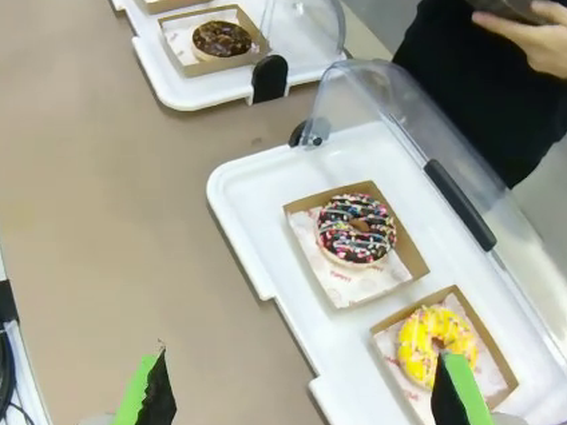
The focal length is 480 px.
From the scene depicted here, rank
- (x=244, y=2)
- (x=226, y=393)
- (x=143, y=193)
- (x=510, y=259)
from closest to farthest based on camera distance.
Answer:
(x=226, y=393) → (x=510, y=259) → (x=143, y=193) → (x=244, y=2)

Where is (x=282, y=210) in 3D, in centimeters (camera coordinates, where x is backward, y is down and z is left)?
(-58.6, -0.2, 0.1)

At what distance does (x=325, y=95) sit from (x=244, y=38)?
0.262 meters

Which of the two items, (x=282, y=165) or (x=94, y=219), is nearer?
(x=94, y=219)

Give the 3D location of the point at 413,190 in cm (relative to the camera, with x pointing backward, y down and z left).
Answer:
(-63.8, -3.0, -17.6)

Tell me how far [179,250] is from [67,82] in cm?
34.0

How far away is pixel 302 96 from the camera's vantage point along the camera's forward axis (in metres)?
0.715

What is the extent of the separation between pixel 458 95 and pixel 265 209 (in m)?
0.385

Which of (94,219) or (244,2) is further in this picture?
(244,2)

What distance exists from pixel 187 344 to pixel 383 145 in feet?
1.267

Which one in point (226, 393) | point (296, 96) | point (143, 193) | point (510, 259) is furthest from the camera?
point (296, 96)

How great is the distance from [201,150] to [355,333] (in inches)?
12.04

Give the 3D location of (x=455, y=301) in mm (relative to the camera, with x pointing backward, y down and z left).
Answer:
(-528, 102, -198)

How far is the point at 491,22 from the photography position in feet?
1.371

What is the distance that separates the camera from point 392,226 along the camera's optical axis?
0.555 m

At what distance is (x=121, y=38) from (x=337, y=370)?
61.2 centimetres

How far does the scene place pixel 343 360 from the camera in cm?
49.4

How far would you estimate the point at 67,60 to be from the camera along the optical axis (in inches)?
27.17

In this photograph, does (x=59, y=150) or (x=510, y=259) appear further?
(x=59, y=150)

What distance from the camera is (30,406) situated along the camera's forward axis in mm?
540

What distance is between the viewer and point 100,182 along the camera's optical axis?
576mm

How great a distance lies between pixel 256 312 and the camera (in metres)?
0.518

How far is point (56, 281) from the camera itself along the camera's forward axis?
0.498 metres
